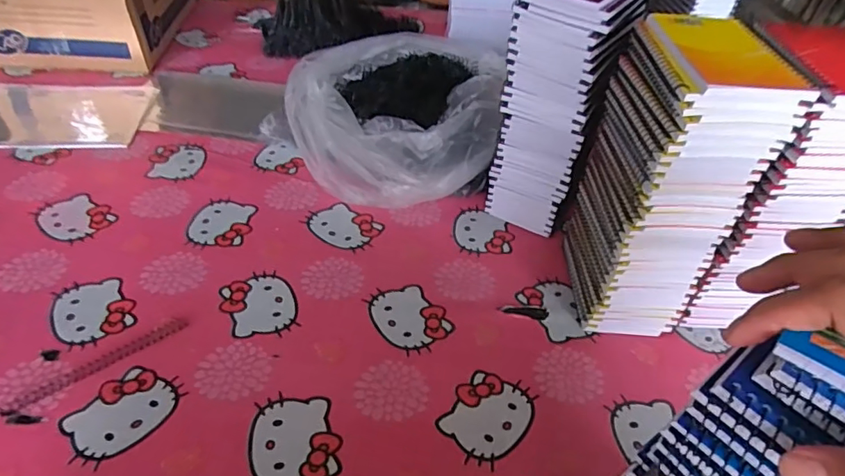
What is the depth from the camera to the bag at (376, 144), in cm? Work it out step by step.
Edge pixels: (261, 123), (501, 123)
Actual size parallel to the image plane: about 33.9 cm
Size in pixels = 501 - 261 = 240 px
Focal length: about 530 px
Distance = focal length * actual size / size in pixels = 530 * 33.9 / 240 = 74.9 cm
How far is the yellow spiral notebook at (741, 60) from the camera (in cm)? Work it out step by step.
Edge pixels: (646, 18), (817, 95)
Actual size parallel to the image plane: about 14.4 cm
Size in pixels = sqrt((817 - 646)^2 + (95 - 18)^2) = 188 px
Distance = focal length * actual size / size in pixels = 530 * 14.4 / 188 = 40.6 cm
